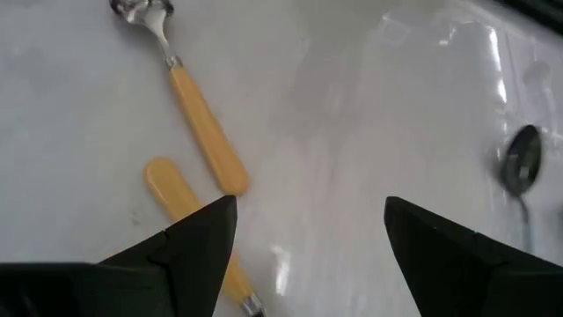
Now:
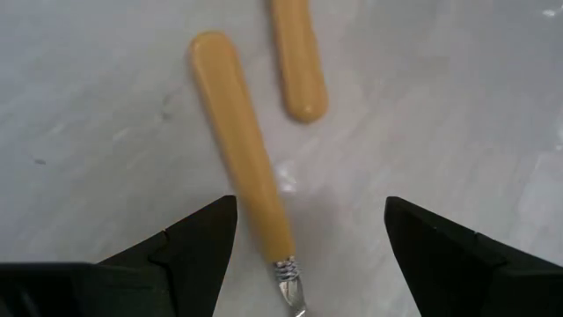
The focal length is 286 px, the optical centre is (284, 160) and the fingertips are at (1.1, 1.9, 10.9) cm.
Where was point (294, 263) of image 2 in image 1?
[256, 297]
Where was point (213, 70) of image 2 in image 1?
[161, 182]
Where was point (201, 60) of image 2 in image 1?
[153, 176]
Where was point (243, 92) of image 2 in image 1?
[186, 191]
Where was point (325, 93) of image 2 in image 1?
[246, 171]
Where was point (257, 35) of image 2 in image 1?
[188, 150]
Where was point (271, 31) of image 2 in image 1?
[197, 145]
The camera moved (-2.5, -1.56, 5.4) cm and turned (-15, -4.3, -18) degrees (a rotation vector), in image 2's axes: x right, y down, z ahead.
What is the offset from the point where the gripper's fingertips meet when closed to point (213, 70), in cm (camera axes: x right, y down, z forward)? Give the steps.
In image 1: (161, 182)
Lens distortion: small
Without the rotation = (161, 182) rotated by (15, 4.3, 18) degrees = (193, 72)
Disparity in x = 193 - 213 = -20 px
Pixels from centre = 193 - 284 = -91 px
Depth = (focal length * move right - pixels from centre * move ahead) / disparity = (286 * (-2.5) - (-91) * 5.4) / (-20) = (-715 - (-491.4)) / (-20) = -223.6 / (-20) = 11.2 cm
Right of the camera = (x - centre x) * depth / focal length = (213 - 284) * 11.2 / 286 = -2.8 cm
Down from the camera = (y - centre y) * depth / focal length = (70 - 160) * 11.2 / 286 = -3.5 cm
From the fingertips = (right, down, depth) - fingertips = (-2.8, -3.5, 11.2) - (1.1, 1.9, 10.9) = (-3.9, -5.4, 0.3) cm
Between the fingers? no
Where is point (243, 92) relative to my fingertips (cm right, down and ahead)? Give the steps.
In image 1: (186, 191)
Lens distortion: small
Without the rotation = (186, 191) rotated by (15, 4.3, 18) degrees = (215, 88)
Disparity in x = 215 - 243 = -28 px
Pixels from centre = 215 - 284 = -69 px
Depth = (focal length * move right - pixels from centre * move ahead) / disparity = (286 * (-2.5) - (-69) * 5.4) / (-28) = (-715 - (-372.6)) / (-28) = -342.4 / (-28) = 12.2 cm
Right of the camera = (x - centre x) * depth / focal length = (243 - 284) * 12.2 / 286 = -1.7 cm
Down from the camera = (y - centre y) * depth / focal length = (92 - 160) * 12.2 / 286 = -2.9 cm
From the fingertips = (right, down, depth) - fingertips = (-1.7, -2.9, 12.2) - (1.1, 1.9, 10.9) = (-2.8, -4.8, 1.3) cm
Between the fingers? no
